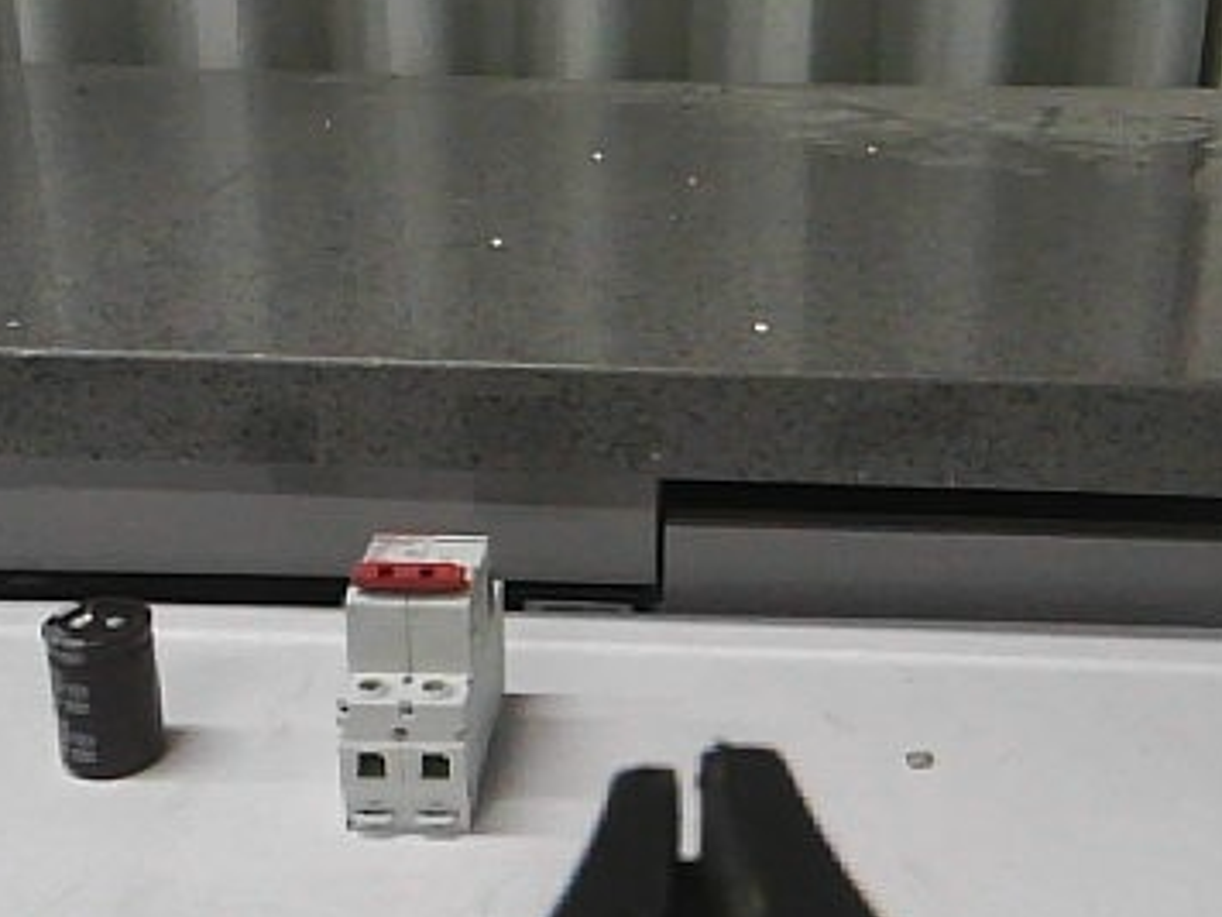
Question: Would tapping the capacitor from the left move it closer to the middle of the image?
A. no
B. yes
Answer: B

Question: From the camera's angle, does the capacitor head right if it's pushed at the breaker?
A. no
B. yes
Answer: B

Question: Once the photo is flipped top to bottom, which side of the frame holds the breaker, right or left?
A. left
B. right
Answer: A

